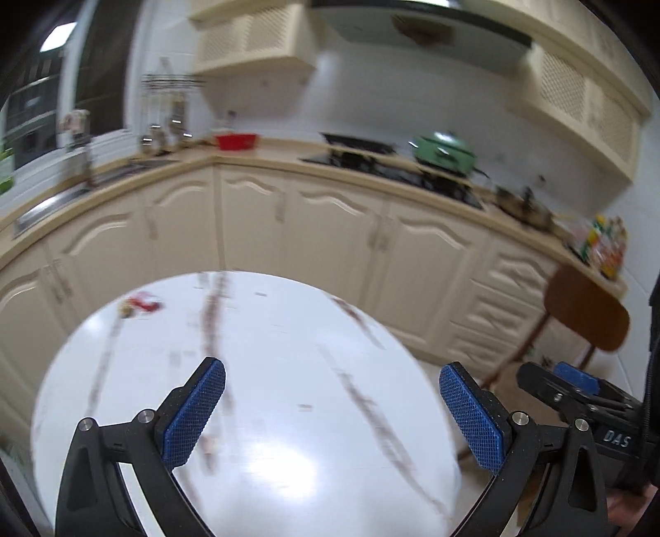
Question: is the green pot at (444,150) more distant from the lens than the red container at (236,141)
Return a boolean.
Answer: false

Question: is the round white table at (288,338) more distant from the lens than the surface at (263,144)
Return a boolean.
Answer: false

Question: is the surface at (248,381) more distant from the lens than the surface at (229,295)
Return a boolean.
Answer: false

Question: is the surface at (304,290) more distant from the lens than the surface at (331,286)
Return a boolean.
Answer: false

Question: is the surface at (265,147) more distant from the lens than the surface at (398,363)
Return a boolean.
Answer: true

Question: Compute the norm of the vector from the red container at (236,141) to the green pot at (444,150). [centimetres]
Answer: about 102.7cm

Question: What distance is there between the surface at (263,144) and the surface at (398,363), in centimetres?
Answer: about 158.6cm

